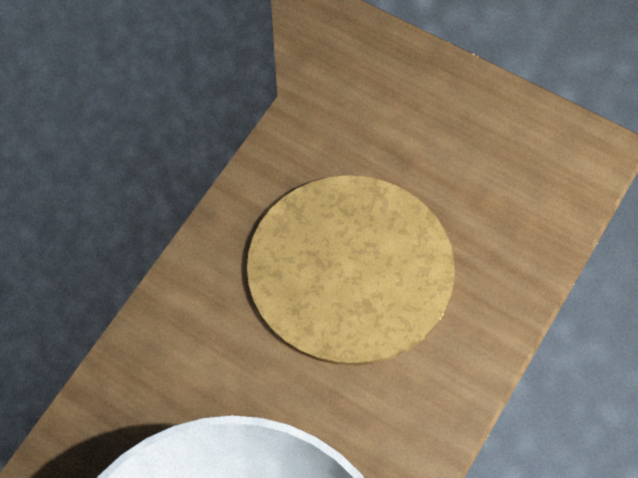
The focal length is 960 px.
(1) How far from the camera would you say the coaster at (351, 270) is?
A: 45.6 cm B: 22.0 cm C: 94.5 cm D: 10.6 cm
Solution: A
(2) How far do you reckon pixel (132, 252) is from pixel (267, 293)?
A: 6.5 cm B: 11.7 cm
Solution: A
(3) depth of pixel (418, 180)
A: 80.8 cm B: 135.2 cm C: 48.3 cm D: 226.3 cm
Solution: C
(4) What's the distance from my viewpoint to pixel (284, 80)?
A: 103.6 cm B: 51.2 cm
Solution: B
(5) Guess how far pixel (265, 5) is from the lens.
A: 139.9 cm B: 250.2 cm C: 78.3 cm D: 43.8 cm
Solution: D
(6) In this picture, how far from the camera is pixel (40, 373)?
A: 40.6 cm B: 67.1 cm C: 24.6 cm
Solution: A
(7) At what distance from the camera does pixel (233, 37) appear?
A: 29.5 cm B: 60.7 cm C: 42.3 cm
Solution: C
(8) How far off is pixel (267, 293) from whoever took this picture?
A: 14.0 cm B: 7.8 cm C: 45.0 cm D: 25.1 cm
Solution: C
